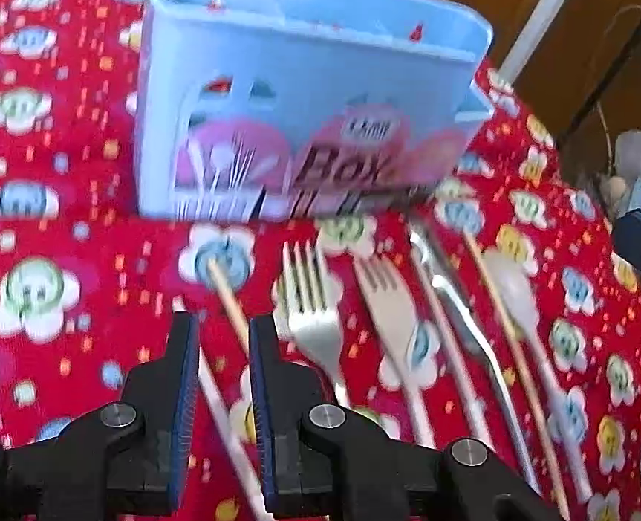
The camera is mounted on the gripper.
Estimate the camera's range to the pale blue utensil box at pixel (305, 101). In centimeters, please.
Roughly 18.0 centimeters.
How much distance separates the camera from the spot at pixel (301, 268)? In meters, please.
Roughly 0.221 meters.
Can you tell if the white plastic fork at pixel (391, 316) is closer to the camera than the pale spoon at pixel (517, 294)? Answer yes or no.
Yes.
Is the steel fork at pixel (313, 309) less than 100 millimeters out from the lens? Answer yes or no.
No.
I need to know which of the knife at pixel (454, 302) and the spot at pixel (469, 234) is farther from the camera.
The spot at pixel (469, 234).
